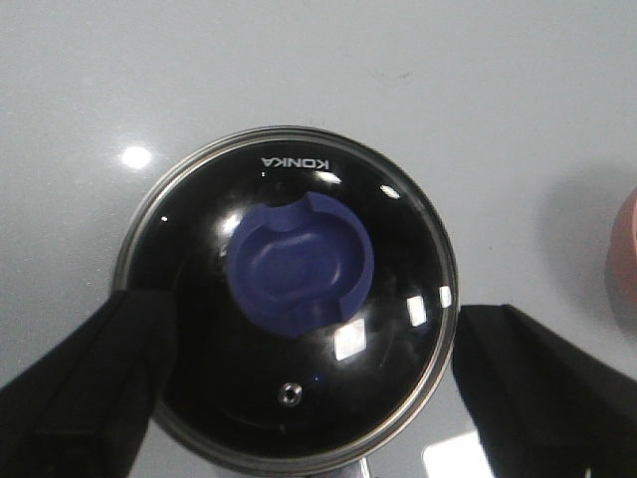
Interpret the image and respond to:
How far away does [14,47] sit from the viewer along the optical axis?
36.9 cm

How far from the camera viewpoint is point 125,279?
0.773 feet

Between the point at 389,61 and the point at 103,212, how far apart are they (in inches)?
9.89

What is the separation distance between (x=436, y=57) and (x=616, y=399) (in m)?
0.38

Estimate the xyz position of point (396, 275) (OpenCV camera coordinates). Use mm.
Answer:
(40, 30, 253)

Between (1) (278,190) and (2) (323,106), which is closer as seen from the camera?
(1) (278,190)

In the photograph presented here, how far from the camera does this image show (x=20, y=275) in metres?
0.32

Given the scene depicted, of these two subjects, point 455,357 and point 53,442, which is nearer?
point 53,442

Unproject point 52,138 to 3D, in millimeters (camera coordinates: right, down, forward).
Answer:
(-189, -55, 349)

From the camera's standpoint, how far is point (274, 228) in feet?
0.68

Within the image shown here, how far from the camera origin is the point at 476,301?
0.34 metres

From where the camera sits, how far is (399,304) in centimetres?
24.8

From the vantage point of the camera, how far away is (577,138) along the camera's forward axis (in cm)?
39.9

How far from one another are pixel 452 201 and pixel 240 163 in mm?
178

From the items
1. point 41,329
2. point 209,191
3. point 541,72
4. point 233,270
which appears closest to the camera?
point 233,270

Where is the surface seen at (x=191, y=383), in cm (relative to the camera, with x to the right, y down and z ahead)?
(-5.8, 7.6, 22.3)

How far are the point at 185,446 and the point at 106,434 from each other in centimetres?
17.4

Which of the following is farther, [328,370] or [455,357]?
[328,370]

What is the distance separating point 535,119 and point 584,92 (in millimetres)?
56

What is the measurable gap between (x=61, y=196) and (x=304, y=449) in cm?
23.8

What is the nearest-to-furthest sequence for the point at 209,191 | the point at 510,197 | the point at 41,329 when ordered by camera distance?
the point at 209,191 < the point at 41,329 < the point at 510,197

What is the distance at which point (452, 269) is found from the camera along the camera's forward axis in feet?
0.85

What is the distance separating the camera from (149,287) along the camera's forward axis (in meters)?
0.24
